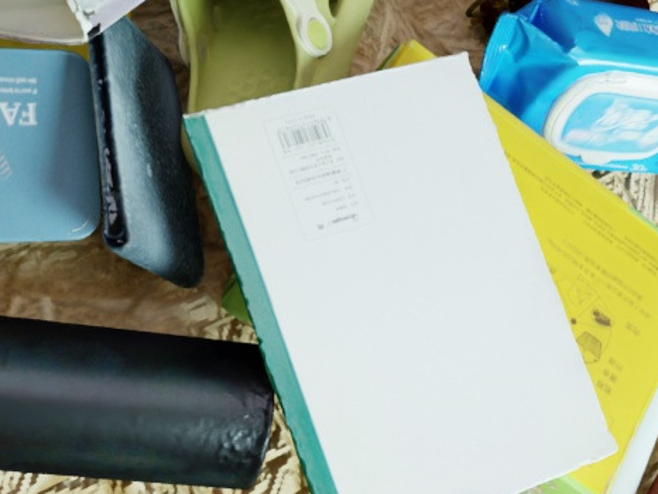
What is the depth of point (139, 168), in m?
0.588
